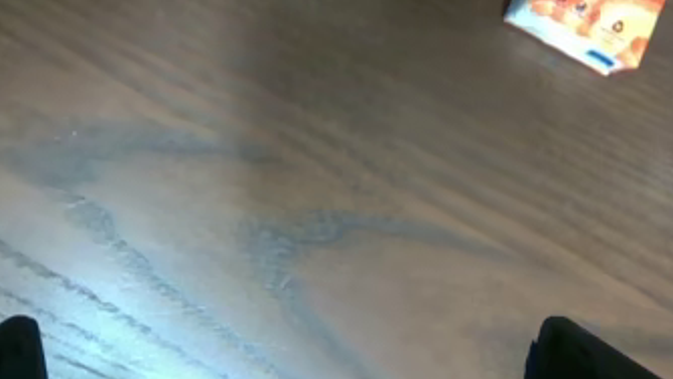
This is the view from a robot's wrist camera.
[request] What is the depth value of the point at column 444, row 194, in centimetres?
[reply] Roughly 27.6 cm.
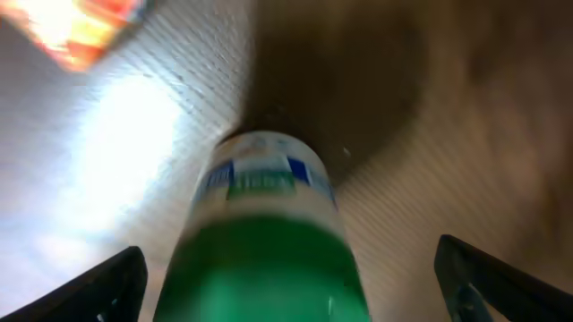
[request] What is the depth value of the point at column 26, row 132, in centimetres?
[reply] Roughly 13.3 cm.
